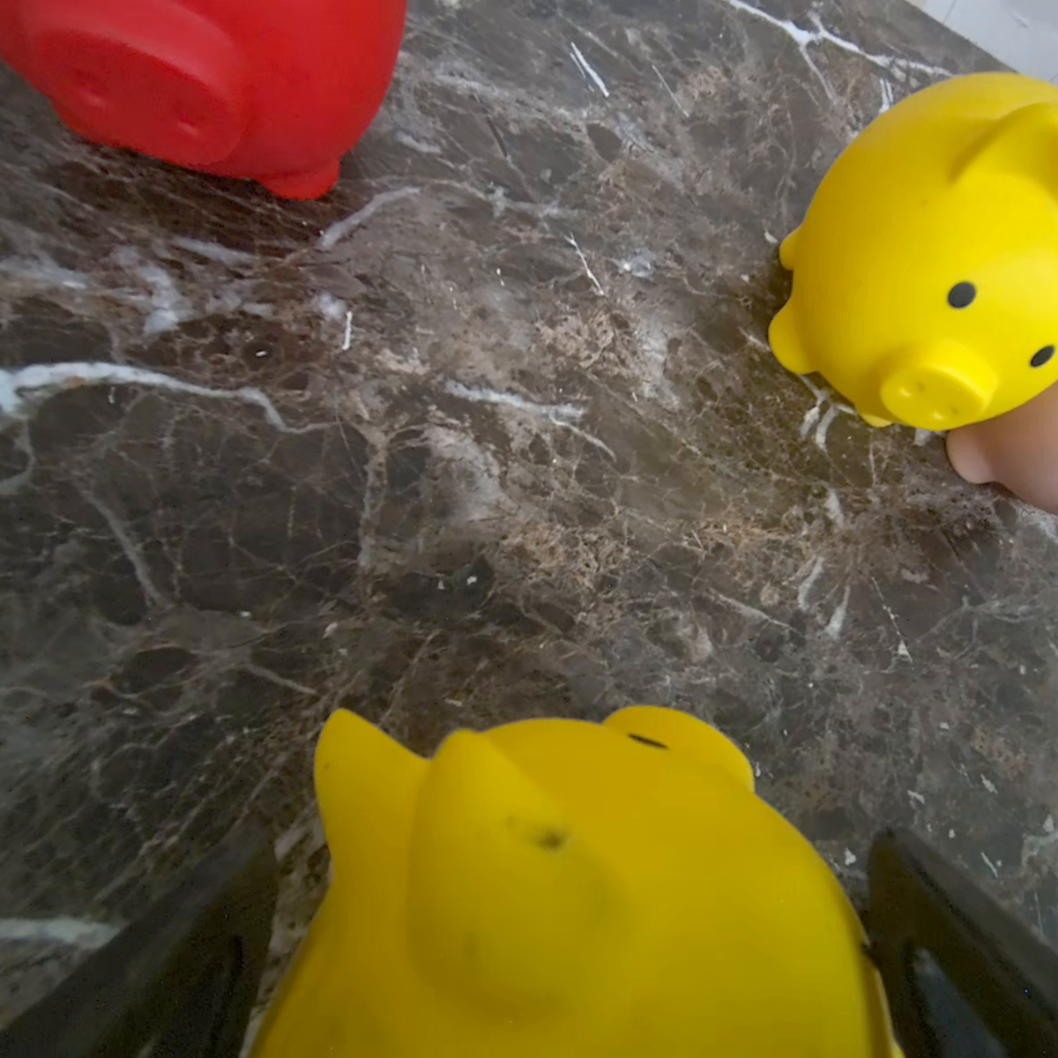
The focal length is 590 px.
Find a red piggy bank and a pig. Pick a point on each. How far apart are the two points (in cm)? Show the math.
Red piggy bank: at (231, 85), depth ~ 12.2 cm
Pig: at (965, 255), depth ~ 18.0 cm
Offset across the image ~ 19.1 cm
Depth offset = 18.0 - 12.2 = 5.8 cm
Distance = sqrt(offset across the image**2 + depth offset**2) = sqrt(19.1**2 + 5.8**2) = 20.0 cm
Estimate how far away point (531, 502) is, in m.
0.19
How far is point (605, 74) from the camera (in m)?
0.26
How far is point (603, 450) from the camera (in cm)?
20.5
